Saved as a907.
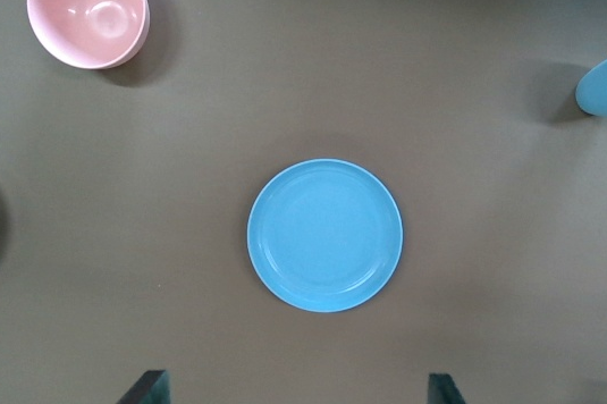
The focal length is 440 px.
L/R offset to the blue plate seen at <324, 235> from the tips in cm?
0.4 cm to the right
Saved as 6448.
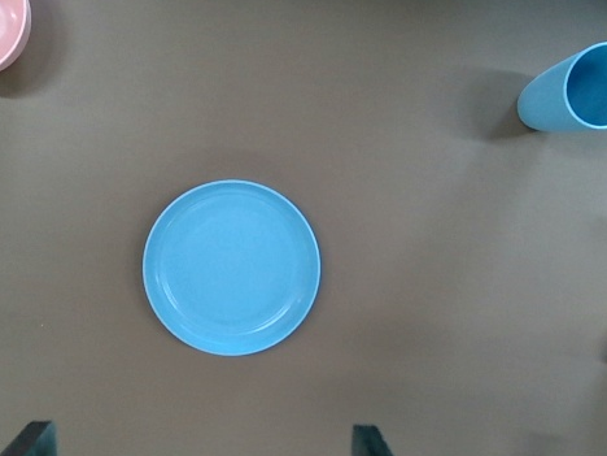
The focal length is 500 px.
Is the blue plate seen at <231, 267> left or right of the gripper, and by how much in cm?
0.3 cm to the right
